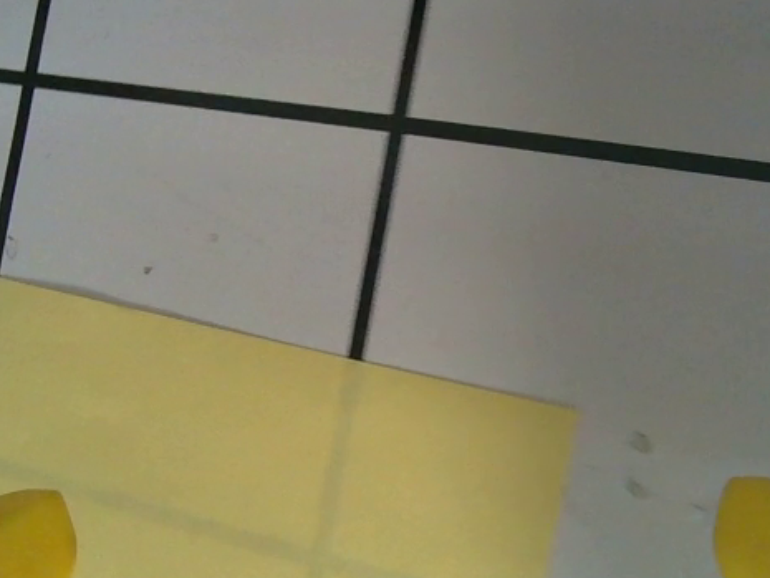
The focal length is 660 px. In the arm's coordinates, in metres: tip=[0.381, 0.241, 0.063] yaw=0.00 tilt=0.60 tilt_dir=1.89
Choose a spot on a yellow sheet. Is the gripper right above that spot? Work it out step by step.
Yellow sheet: pixel (287, 507)
Spot straight below the gripper: (436, 459)
Gap right in the picture ≈ -0.035 m
Gap up in the picture ≈ -0.011 m
Picture right, in the arm's axes = (cos(yaw), sin(yaw)) = (cos(0.00), sin(0.00)) = (1.000, 0.000)
Picture up, in the arm's axes = (-sin(yaw), cos(yaw)) = (0.000, 1.000)
Move = gap right × picture right + gap up × picture up = -0.035 × (1.000, 0.000) + (-0.011) × (0.000, 1.000) = (-0.035, -0.011) m
Goal = tip + move = (0.381, 0.241) + (-0.035, -0.011) = (0.346, 0.230) m
Distance to move = √((-0.035)² + (-0.011)²) = 0.037 m
Lined up (within 0.02 m)? 0.037 ≥ 0.02, so no
